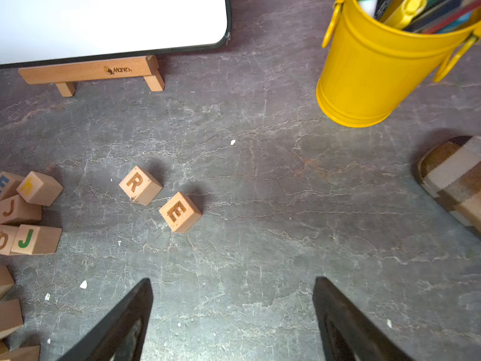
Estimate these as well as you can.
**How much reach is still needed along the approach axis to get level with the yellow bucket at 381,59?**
4.7 in

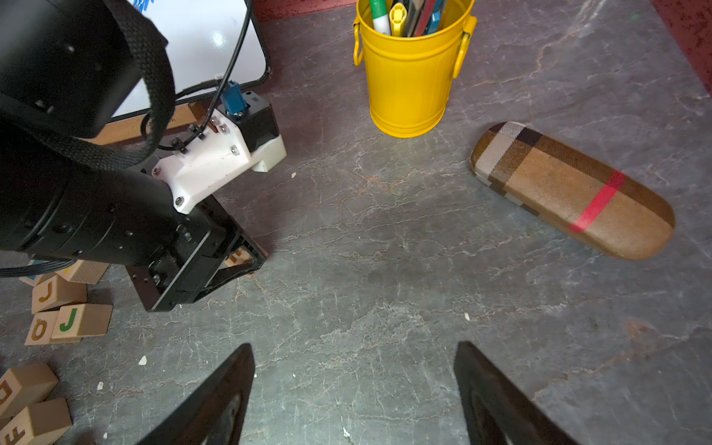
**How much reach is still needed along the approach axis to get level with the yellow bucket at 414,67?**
7.3 in

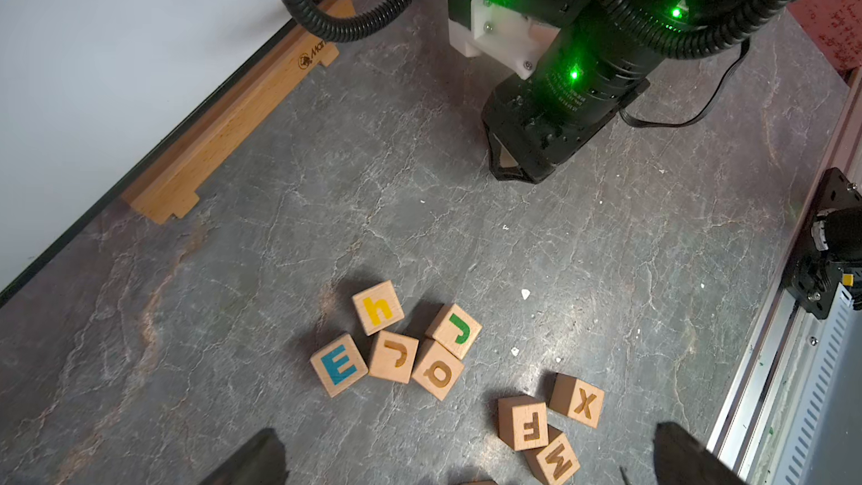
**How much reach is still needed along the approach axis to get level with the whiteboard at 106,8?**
5.6 in

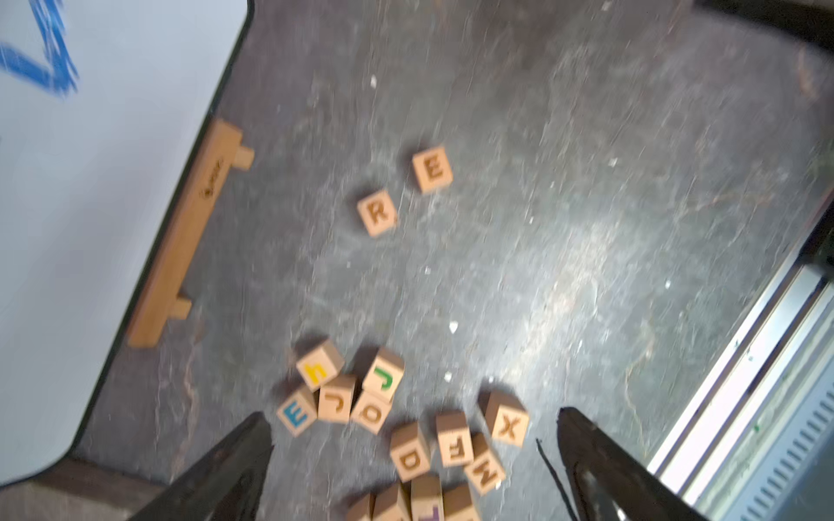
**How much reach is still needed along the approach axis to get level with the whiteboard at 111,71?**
6.2 in

